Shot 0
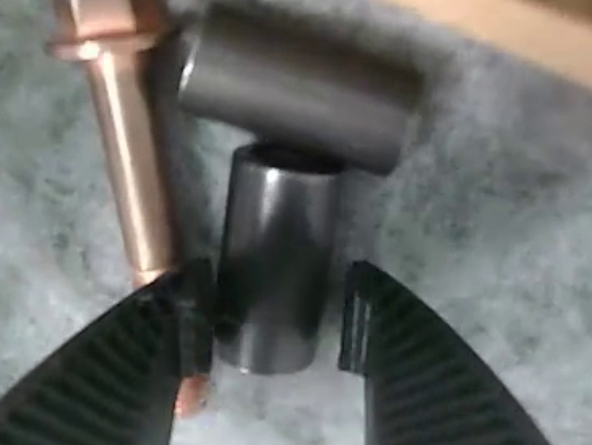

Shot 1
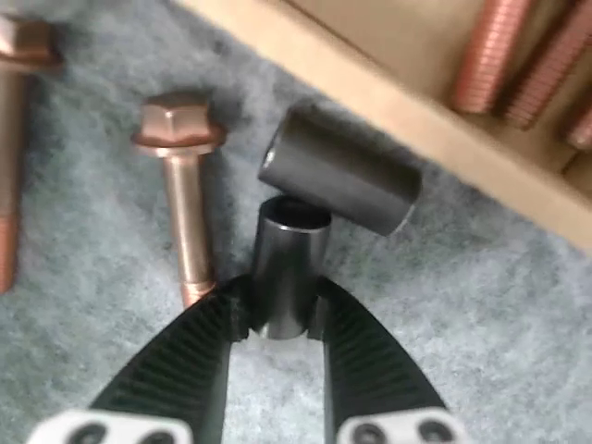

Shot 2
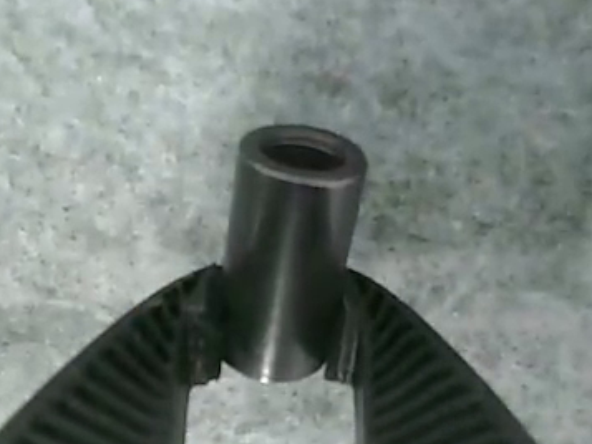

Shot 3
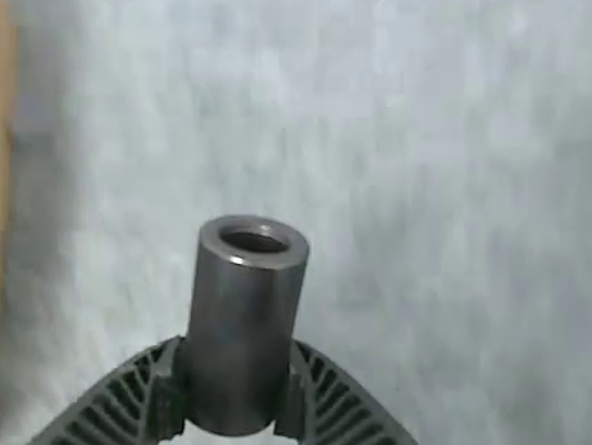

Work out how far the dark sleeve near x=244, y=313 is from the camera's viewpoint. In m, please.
0.103 metres
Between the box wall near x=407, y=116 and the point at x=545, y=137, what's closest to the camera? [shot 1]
The box wall near x=407, y=116
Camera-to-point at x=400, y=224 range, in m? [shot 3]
0.190 metres
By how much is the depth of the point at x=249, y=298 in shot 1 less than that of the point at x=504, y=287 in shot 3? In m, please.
0.071 metres
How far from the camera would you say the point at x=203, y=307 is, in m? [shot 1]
0.103 metres
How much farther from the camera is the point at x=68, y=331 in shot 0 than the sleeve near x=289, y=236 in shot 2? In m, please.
0.027 metres
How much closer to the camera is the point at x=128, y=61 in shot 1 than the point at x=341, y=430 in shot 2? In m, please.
0.050 metres
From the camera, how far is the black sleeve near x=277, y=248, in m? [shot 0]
0.110 metres
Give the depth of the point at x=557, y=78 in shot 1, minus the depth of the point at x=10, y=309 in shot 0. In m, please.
-0.042 metres
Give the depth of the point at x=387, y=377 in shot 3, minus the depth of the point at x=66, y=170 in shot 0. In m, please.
0.052 metres
